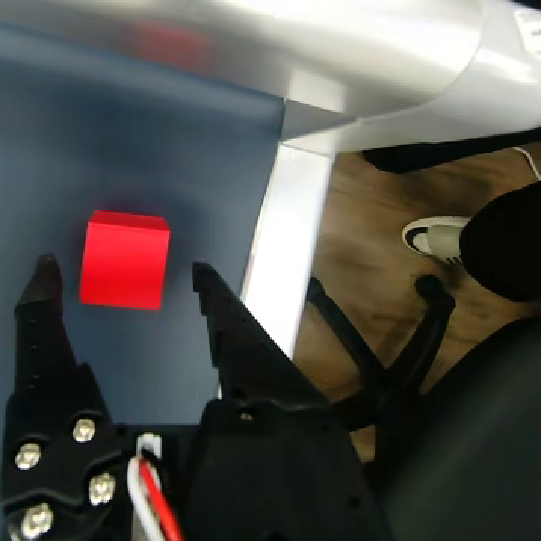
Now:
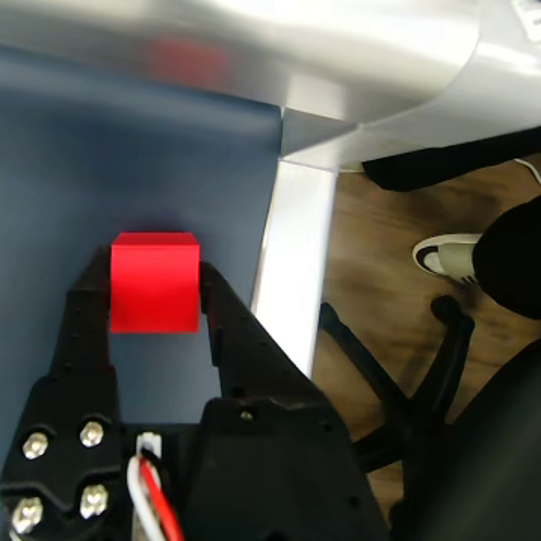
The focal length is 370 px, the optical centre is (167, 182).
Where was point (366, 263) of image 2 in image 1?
[356, 240]
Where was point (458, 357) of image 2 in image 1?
[436, 334]
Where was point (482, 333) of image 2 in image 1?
[462, 312]
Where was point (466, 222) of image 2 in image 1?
[457, 205]
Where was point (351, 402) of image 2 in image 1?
[330, 369]
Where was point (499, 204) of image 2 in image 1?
[491, 190]
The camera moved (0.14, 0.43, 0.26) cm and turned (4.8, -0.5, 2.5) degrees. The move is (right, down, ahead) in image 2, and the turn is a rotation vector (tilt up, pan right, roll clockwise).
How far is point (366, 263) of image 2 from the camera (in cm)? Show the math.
Same point in image 1: (356, 240)
Lens distortion: small
Without the rotation = (356, 240) rotated by (-4.8, 0.5, -2.5) degrees = (366, 264)
Parallax in y = 264 − 263 = 1 px, too small to triangulate
Estimated depth ≈ 98.1 cm
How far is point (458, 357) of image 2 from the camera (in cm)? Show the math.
Same point in image 1: (436, 334)
Lens distortion: small
Without the rotation = (436, 334) rotated by (-4.8, 0.5, -2.5) degrees = (459, 360)
Parallax in y = 360 − 357 = 3 px, too small to triangulate
Estimated depth ≈ 89.2 cm
